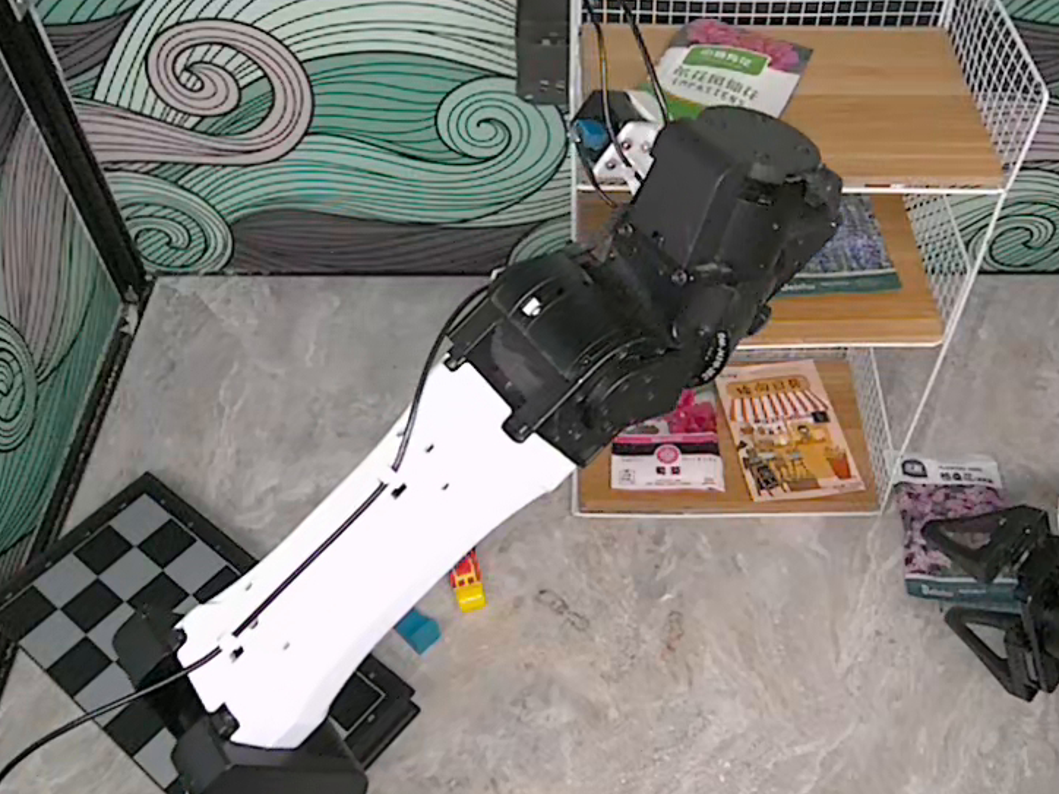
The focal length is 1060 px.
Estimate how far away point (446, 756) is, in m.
0.881
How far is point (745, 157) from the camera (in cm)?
44.0
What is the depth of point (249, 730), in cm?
43.6
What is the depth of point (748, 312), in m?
0.510
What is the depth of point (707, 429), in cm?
108.1
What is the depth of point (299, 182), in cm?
117.1
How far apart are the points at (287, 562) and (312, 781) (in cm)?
10.3
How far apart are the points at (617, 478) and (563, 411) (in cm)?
61.3
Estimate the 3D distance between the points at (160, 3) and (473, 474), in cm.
79.2
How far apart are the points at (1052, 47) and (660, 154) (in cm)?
78.2
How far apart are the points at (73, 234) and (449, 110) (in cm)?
43.9
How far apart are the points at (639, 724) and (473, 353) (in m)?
0.553
